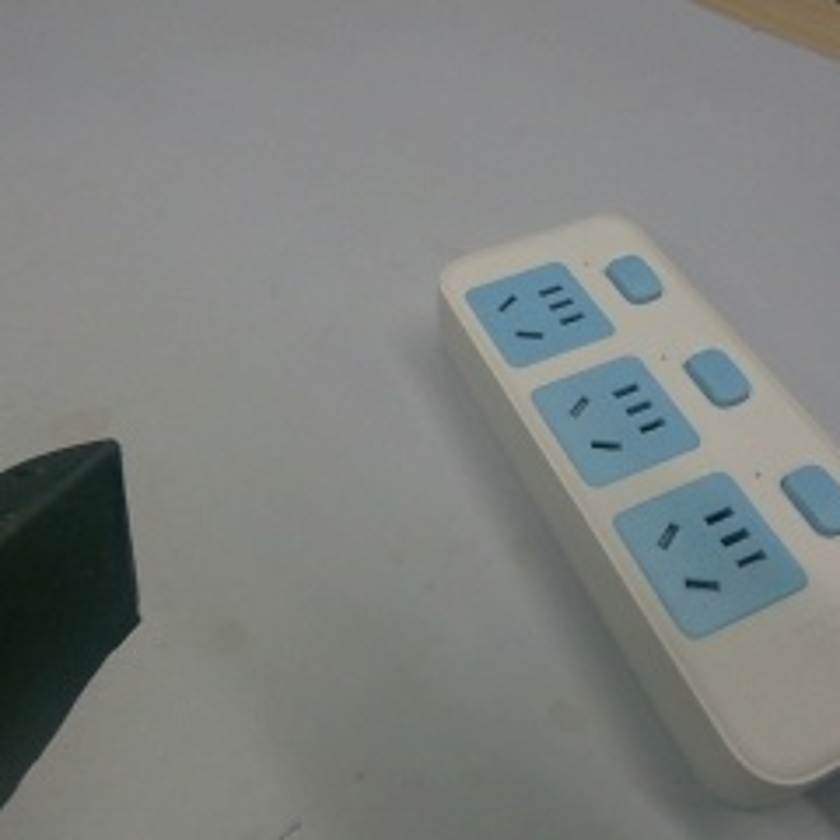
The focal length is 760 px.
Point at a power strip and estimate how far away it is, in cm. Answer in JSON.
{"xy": [708, 509], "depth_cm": 18.5}
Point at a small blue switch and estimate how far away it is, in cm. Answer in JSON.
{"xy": [827, 509], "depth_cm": 18.2}
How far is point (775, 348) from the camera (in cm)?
25.3
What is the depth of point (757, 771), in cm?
15.2
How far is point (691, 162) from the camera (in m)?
0.313
